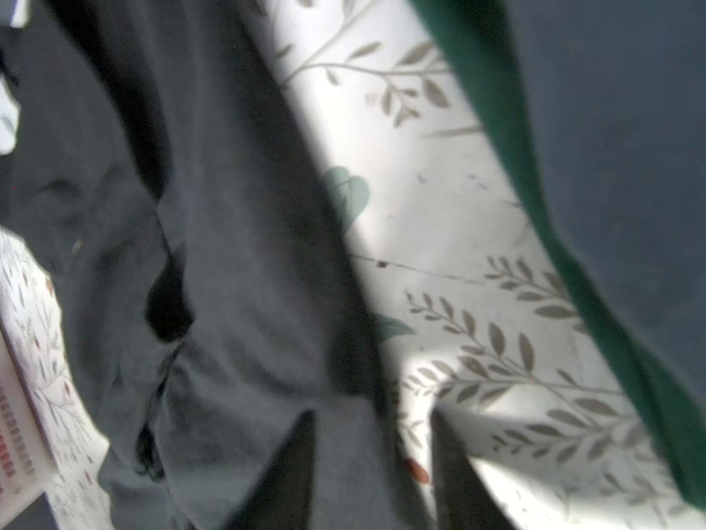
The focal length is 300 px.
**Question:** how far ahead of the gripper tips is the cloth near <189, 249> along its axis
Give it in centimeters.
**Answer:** That'd be 3.8 centimeters.

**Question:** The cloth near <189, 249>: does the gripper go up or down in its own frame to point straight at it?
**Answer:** Shift up.

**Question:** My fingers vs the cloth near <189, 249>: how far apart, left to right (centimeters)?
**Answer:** About 6.6 centimeters to the left, I think.

